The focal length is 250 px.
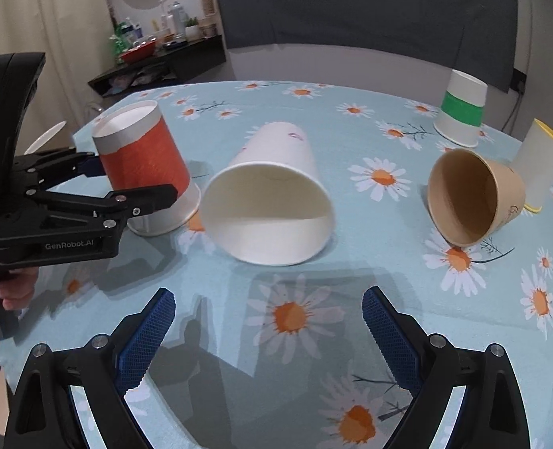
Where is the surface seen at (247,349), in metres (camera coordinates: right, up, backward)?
(-0.015, -0.069, -0.123)

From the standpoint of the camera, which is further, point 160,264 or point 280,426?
point 160,264

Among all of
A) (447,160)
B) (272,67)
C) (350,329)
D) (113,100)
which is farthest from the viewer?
(113,100)

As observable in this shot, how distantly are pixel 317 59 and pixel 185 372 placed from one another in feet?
3.211

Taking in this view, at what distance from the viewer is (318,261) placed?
0.516 ft

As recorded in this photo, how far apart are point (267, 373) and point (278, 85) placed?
0.426 meters

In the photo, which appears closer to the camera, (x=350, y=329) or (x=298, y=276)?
(x=350, y=329)

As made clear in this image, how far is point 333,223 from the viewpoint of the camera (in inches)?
5.04

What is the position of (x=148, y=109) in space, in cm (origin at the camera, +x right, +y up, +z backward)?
(-8.6, 7.8, -13.7)

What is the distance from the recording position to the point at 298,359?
0.118m

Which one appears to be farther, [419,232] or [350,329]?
[419,232]

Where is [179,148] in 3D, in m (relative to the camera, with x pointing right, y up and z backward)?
(-0.116, 0.092, -0.269)

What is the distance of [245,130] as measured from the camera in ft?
0.914

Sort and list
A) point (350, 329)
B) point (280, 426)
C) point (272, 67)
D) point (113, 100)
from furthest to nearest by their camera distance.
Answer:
point (113, 100), point (272, 67), point (350, 329), point (280, 426)

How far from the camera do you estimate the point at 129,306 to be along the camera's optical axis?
0.465 ft

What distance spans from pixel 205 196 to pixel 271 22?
943 millimetres

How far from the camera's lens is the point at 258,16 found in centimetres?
68.9

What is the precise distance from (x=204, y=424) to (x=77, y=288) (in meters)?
0.150

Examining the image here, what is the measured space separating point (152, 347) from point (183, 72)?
0.921 m

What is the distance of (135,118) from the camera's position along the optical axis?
0.132 meters

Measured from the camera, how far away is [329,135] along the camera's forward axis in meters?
0.260

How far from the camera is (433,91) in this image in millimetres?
659

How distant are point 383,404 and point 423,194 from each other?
171 mm
